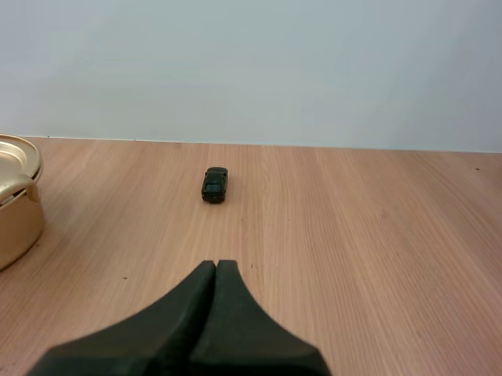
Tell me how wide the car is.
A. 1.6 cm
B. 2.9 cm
B
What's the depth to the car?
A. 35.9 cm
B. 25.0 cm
A
